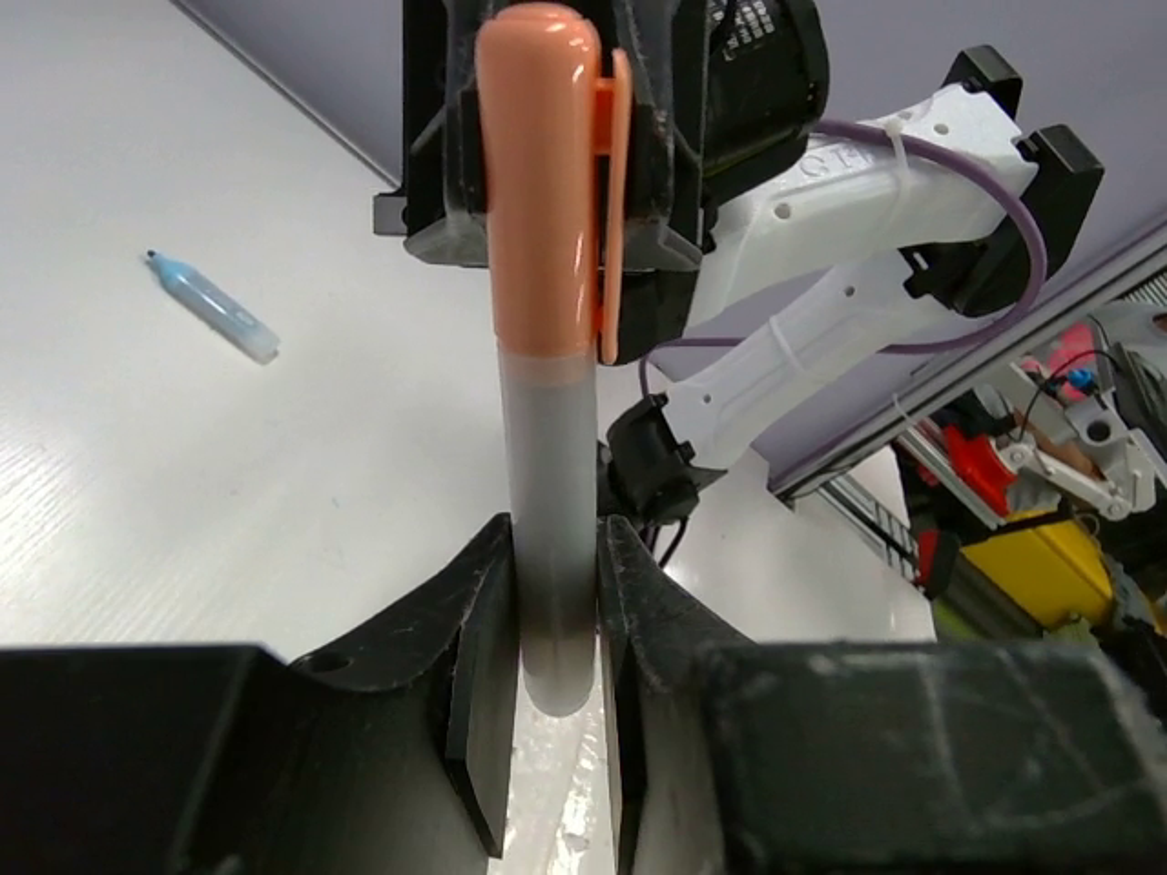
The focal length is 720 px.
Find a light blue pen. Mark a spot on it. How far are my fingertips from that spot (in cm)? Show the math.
Where the fingertips would meet: at (560, 525), depth ≈ 14.9 cm
Light blue pen: at (188, 287), depth ≈ 48.9 cm
Ahead = object depth - fingertip depth = 48.9 - 14.9 = 34.0 cm
Right of the fingertips ≈ -27.1 cm
Down from the fingertips ≈ -12.7 cm
Straight-line distance = sqrt(ahead^2 + right^2 + down^2) = sqrt(34.0^2 + (-27.1)^2 + (-12.7)^2) = 45.3 cm
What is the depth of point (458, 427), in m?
0.60
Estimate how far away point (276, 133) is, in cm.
66.0
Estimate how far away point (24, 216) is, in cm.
45.0
